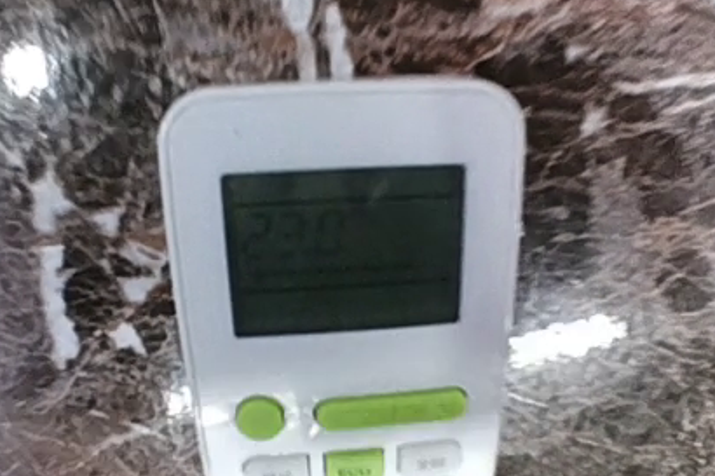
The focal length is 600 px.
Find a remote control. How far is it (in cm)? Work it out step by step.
Pixel: (344, 358)
Opposite edges: (183, 357), (506, 357)
Size in pixels = 506 − 183 = 323 px
Real size ≈ 5.4 cm
Depth = focal length × real size ÷ size in pixels = 600 × 5.4 ÷ 323 = 10.0 cm
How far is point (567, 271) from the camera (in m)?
0.114
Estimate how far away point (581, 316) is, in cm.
11.8
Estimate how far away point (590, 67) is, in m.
0.103
